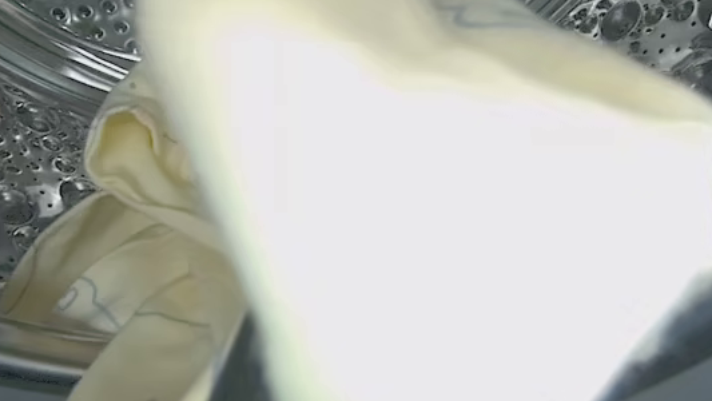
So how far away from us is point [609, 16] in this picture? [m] 0.363 m
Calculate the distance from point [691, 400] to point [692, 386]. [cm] 0.3 cm
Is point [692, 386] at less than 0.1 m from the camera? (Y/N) N
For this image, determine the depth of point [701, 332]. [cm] 16.5 cm
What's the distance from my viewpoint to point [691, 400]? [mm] 158 mm
